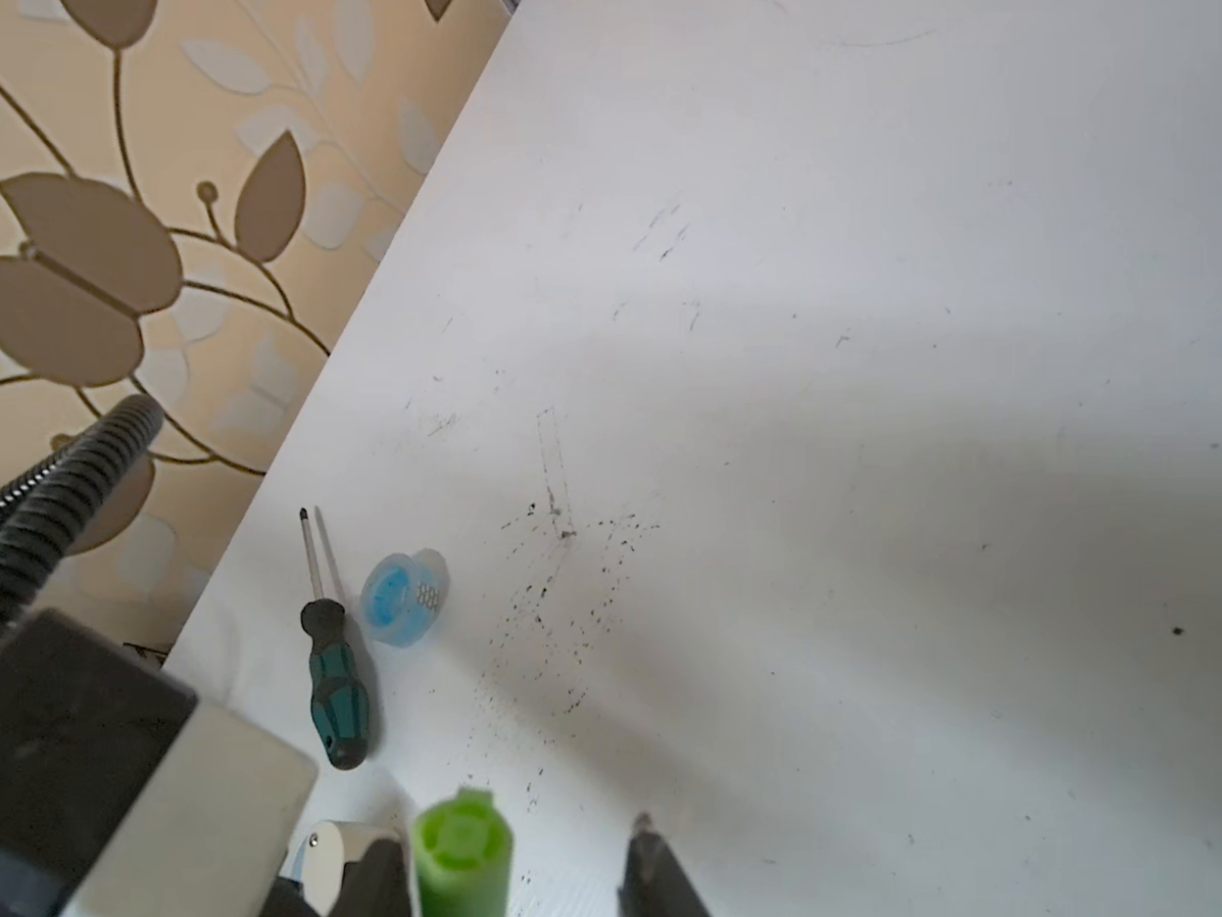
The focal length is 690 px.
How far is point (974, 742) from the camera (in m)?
0.228
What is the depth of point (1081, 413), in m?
0.245
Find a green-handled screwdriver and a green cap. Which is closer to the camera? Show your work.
Green-handled screwdriver: at (323, 617), depth ≈ 43.8 cm
Green cap: at (459, 829), depth ≈ 8.0 cm
Compare the depths: 8.0 < 43.8
Answer: green cap
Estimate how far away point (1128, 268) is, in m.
0.254
